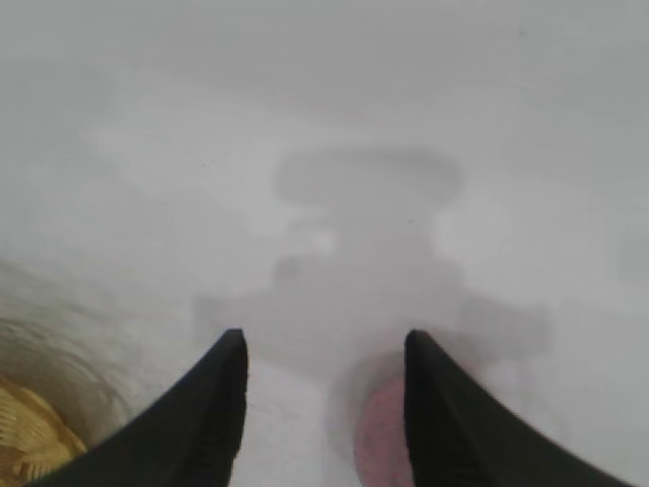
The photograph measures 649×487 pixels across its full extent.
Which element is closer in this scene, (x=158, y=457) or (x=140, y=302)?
(x=158, y=457)

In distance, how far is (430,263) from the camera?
0.868 feet

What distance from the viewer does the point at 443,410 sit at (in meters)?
0.090

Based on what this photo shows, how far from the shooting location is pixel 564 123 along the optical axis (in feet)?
0.853

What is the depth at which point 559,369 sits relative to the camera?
25.8cm

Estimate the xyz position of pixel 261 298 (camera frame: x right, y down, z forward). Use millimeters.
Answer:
(-35, 35, 272)

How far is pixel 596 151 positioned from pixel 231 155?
0.184 meters

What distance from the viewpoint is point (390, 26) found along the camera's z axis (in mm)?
268

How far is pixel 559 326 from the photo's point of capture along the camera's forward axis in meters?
0.259

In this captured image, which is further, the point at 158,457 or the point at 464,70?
the point at 464,70

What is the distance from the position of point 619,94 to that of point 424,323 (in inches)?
5.81

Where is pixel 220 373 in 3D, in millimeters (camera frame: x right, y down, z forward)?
(-20, 26, 97)

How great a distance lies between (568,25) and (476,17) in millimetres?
45

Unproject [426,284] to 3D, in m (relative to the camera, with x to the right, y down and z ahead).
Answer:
(0.050, 0.027, 0.265)

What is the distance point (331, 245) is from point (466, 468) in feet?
0.640

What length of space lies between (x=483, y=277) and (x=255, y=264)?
0.383 feet

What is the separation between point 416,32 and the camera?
0.267 meters

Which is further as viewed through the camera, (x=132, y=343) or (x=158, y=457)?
(x=132, y=343)

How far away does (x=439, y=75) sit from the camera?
0.266m

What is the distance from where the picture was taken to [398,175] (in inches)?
10.50
